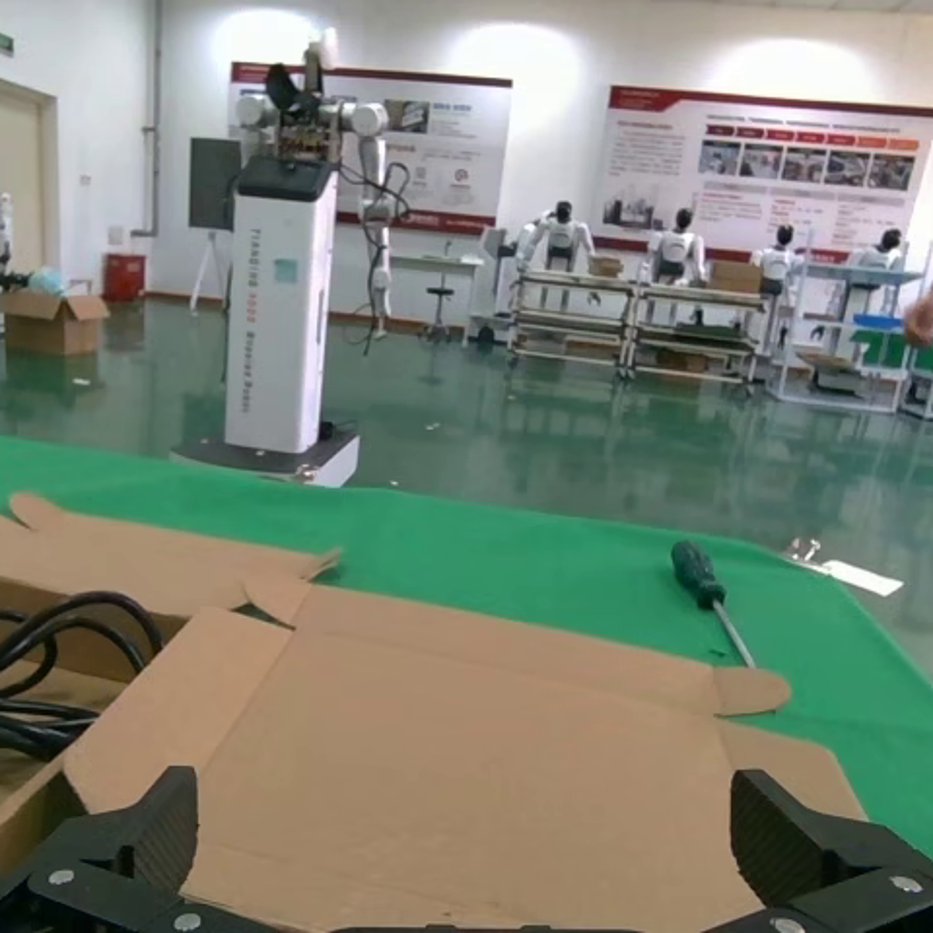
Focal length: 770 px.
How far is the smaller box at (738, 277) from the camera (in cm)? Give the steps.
Actual size ~ 37.5 cm
Endpoints: (711, 274), (761, 280)
Size in the image = sqrt((761 - 711)**2 + (280 - 274)**2) = 50 px
Depth = focal length * actual size / size in the image = 770 * 37.5 / 50 = 577.5 cm
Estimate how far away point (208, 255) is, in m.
6.79
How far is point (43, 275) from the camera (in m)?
5.13
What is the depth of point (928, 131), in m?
5.73
